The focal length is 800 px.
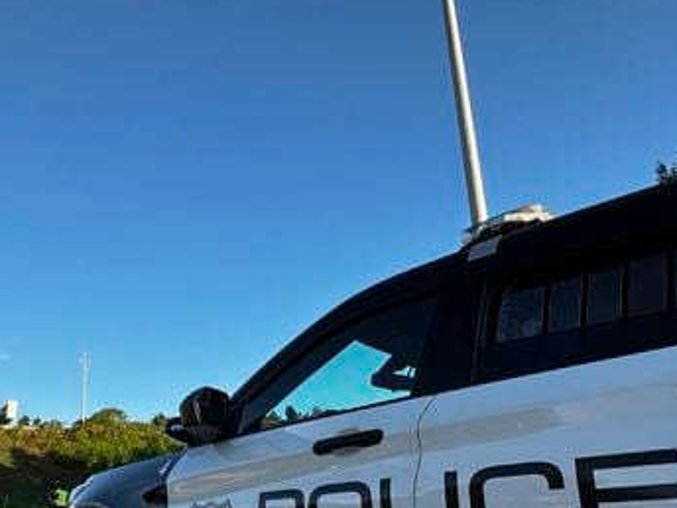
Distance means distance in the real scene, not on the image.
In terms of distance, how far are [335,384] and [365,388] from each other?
17cm

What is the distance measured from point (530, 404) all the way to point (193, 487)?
1.67 meters

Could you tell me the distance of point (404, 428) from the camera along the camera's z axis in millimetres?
2601

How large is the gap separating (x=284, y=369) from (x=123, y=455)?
138 ft

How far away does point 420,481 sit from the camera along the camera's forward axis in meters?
2.48

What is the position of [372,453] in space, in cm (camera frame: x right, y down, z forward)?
(11, 68, 266)

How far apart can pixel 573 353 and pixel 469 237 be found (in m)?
0.80

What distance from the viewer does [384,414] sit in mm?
2709

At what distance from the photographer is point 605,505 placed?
2.05m

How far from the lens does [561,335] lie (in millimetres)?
2442

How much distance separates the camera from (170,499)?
11.3ft

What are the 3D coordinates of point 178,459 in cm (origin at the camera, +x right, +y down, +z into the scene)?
(-75, 96, 358)

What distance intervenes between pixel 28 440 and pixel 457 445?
5057cm

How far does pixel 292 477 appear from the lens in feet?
9.55

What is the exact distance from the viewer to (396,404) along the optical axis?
8.87ft

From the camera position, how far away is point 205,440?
336cm

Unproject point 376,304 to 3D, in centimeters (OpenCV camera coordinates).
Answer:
(14, 21, 314)
